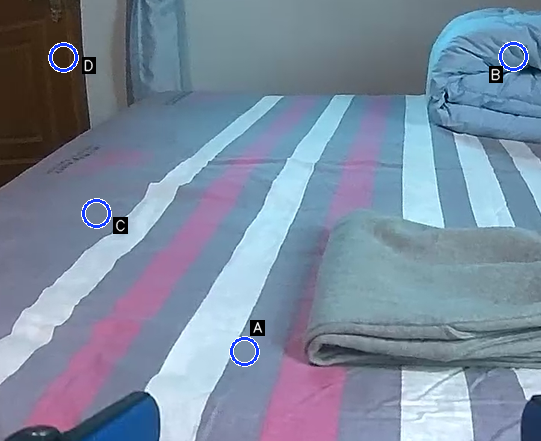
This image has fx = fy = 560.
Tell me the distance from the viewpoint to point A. Around 479 millimetres
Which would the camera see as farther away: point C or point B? Point B
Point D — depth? Around 2117 millimetres
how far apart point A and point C Around 434 millimetres
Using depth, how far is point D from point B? Around 1751 millimetres
